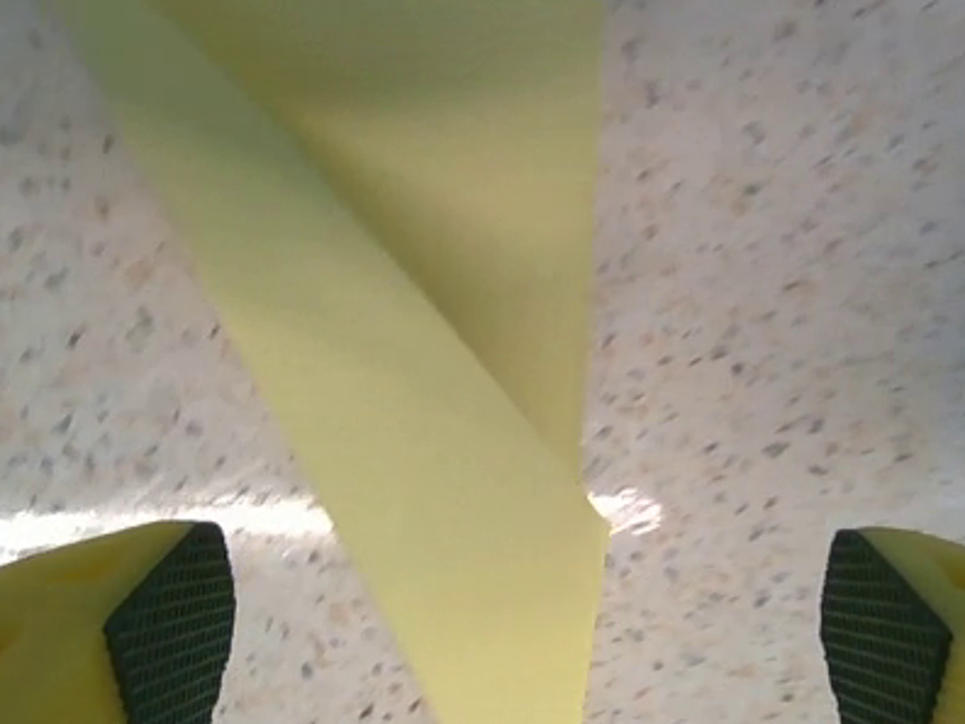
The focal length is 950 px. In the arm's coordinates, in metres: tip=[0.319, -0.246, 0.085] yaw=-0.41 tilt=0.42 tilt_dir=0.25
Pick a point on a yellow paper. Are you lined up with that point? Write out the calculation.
Yellow paper: pixel (364, 154)
Spot straight below the gripper: (385, 332)
Offset right in the picture ≈ -0.002 m
Offset up in the picture ≈ 0.031 m
Picture right, in the arm's axes = (cos(yaw), sin(yaw)) = (cos(-0.41), sin(-0.41)) = (0.917, -0.399)
Picture up, in the arm's axes = (-sin(yaw), cos(yaw)) = (0.399, 0.917)
Move = offset right × picture right + offset up × picture up = -0.002 × (0.917, -0.399) + 0.031 × (0.399, 0.917) = (0.011, 0.029) m
Target = tip + move = (0.319, -0.246) + (0.011, 0.029) = (0.330, -0.217) m
Length of the move = √(0.011² + 0.029²) = 0.031 m
Lined up (within 0.02 m)? 0.031 ≥ 0.02, so no
